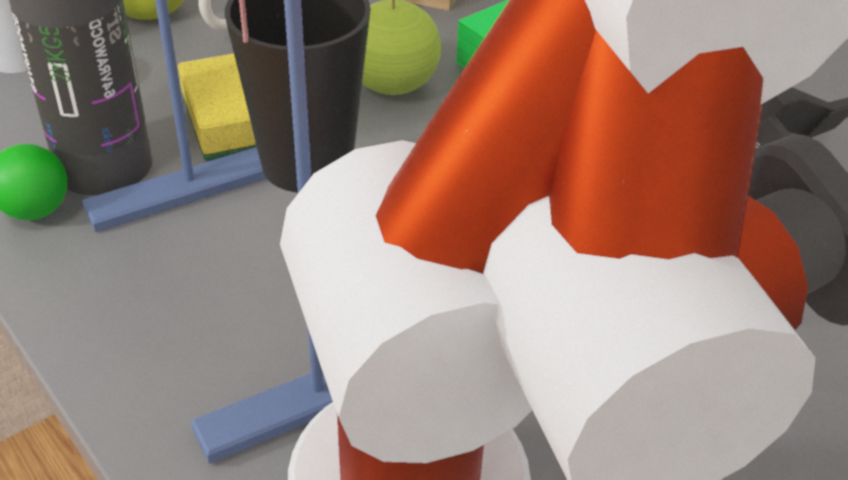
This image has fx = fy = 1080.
Query: From the camera's point of view, is the point at 374,452 or the sponge located at 216,106 farther away?
Result: sponge located at 216,106
Query: What's the depth of the cup located at 323,78 in this frame? Give it in cm.
Result: 59.9
Query: i need the depth for the point at 74,321
Give it in cm.
Result: 74.2
Query: How far does the camera sit from the ball located at 30,182? Give it in cm.
Result: 77.8
Query: What is the distance between the camera and the point at 401,182? Give it in cm.
Result: 48.0
Query: How far is the point at 589,247 from me, looking through this camera? Give it in cm.
Result: 42.1
Query: depth from camera for the point at 219,67
Give it in cm.
Result: 90.8
